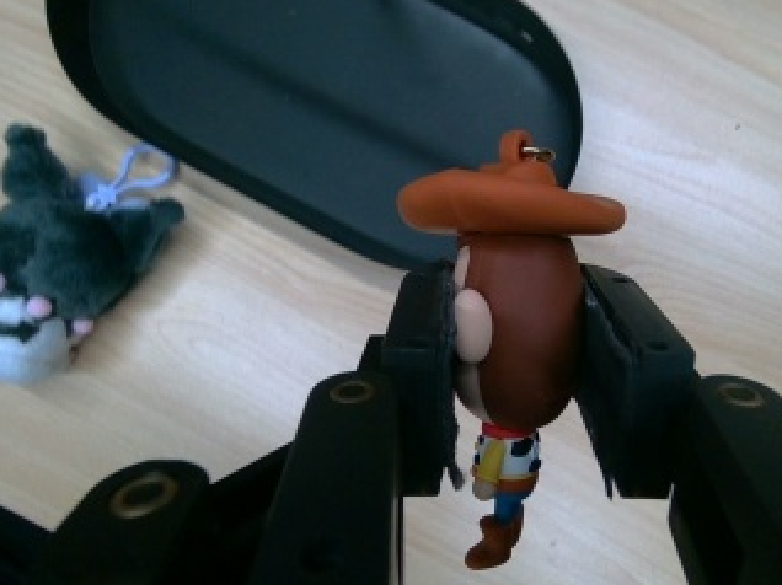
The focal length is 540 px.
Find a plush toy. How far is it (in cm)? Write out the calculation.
Position in the image: (75, 234)
Edge pixels: (32, 382), (94, 175)
Size in pixels = √((94 − 32)² + (382 − 175)²) = 216 px
True size ≈ 11.6 cm
Depth = focal length × true size / size in pixels = 540 × 11.6 / 216 = 29.0 cm
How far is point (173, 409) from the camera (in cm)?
30.9
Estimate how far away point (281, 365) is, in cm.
30.7
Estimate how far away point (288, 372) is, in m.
0.307
